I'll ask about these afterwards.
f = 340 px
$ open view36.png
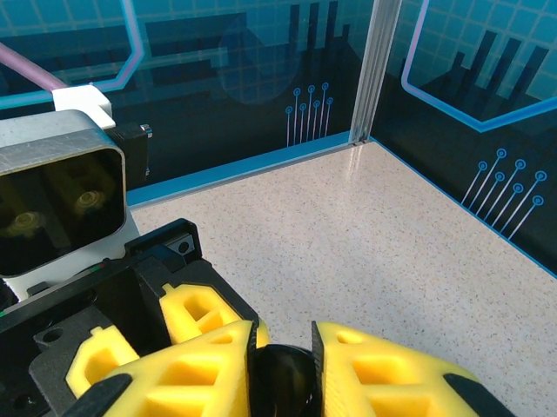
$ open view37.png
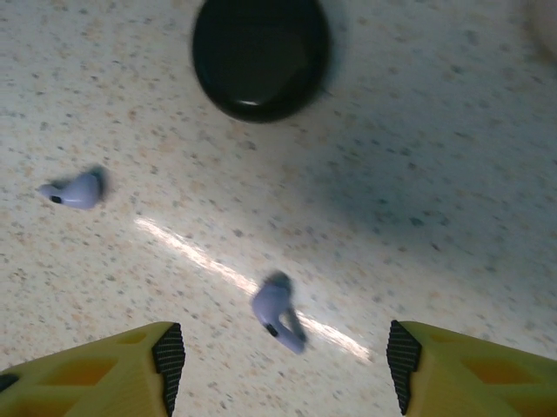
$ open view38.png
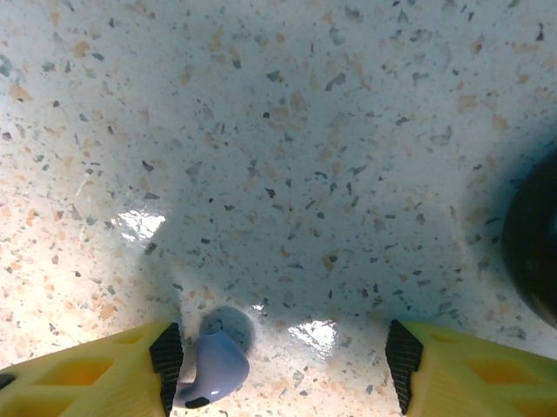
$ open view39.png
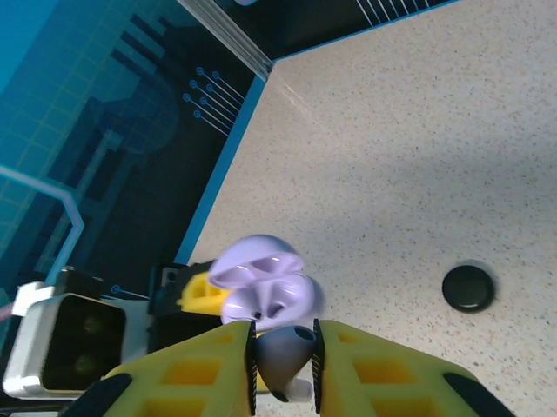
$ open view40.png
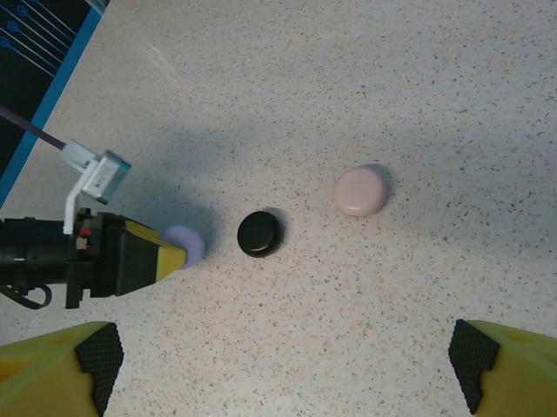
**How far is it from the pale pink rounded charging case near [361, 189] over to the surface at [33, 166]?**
23.7 inches

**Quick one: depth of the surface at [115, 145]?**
20.9 inches

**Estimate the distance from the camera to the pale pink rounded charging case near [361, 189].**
12.5 inches

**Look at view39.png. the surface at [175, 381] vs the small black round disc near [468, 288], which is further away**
the small black round disc near [468, 288]

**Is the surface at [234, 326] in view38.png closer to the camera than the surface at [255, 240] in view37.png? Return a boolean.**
true

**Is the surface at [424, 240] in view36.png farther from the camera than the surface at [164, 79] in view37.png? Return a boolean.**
true

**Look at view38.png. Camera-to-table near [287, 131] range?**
3.1 inches

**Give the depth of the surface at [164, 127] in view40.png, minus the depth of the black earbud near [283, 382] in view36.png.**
16.2 inches

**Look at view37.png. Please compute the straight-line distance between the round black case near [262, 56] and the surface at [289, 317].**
4.0 inches

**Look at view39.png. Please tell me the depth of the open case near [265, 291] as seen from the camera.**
6.1 inches

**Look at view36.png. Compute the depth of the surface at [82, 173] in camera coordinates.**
3.9 inches

